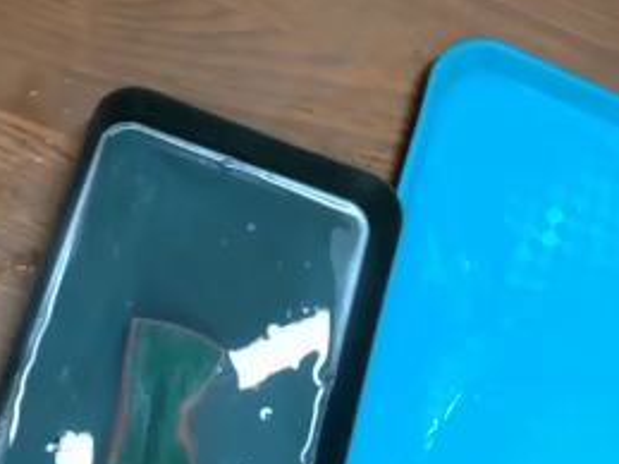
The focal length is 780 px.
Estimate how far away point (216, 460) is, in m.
0.427
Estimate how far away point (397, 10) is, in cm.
53.6
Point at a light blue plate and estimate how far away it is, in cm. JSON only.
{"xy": [579, 381], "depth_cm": 50.1}
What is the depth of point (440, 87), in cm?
52.0
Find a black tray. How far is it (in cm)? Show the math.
Location: (223, 242)
Edges: (20, 327), (351, 413)
Apparent size = sqrt((351 - 20)^2 + (413 - 327)^2) = 342 px
Real size ≈ 19.2 cm
Depth = focal length * real size / apparent size = 780 * 19.2 / 342 = 43.8 cm
